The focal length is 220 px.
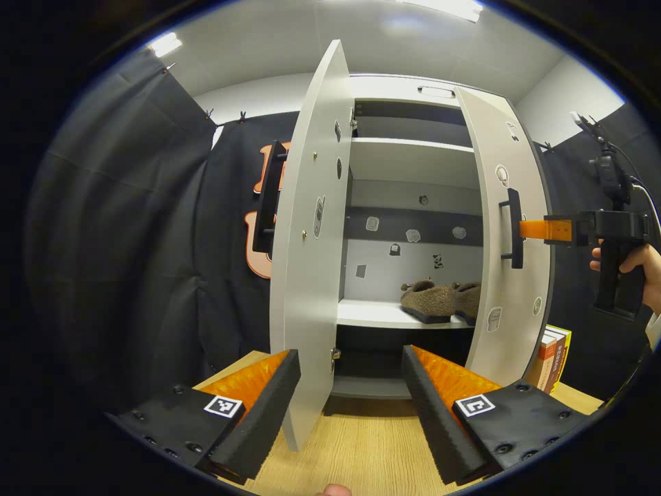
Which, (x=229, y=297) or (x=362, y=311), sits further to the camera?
(x=229, y=297)

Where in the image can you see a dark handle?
(267, 196)

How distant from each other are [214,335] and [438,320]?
1070mm

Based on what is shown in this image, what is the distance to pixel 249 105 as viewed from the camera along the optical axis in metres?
1.145

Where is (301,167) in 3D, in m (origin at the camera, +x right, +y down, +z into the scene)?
(-0.028, -0.087, 0.196)

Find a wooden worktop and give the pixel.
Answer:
(365,447)

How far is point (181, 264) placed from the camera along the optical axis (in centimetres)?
84.7

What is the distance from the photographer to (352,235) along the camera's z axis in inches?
27.08

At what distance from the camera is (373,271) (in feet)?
2.209

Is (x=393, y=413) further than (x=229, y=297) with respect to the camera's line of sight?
No

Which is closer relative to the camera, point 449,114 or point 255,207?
point 449,114

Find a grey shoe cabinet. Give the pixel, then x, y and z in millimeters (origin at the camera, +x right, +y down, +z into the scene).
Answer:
(416, 162), at (233, -272, 533)

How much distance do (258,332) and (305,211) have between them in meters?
1.068

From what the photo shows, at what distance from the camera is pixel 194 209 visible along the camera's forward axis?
0.929m

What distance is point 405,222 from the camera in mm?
662

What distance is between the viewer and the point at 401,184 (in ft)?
2.193

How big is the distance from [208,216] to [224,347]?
787mm

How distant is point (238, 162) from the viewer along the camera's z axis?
107.5 centimetres

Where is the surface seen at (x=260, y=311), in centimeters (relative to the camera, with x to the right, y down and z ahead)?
(-36.0, 35.8, 103.7)

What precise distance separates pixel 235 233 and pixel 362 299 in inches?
29.25
